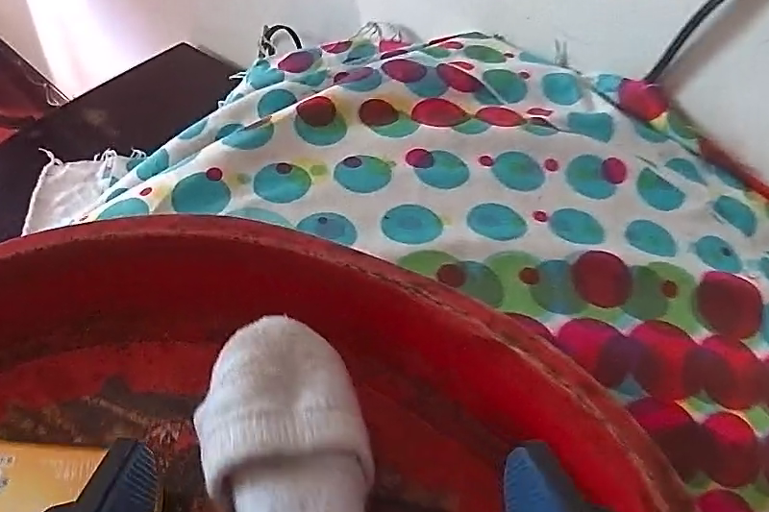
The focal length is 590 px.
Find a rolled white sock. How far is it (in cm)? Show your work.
Location: (288, 469)
Opposite edges: (205, 480), (370, 446)
Size in pixels = sqrt((370 - 205)**2 + (480 - 446)**2) = 168 px
True size ~ 4.2 cm
Distance from the camera = focal length * true size / size in pixels = 590 * 4.2 / 168 = 14.8 cm
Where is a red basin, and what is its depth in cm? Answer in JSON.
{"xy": [428, 305], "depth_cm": 16.5}
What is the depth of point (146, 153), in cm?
48.8
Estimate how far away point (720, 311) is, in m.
0.201
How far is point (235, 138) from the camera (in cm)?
25.8
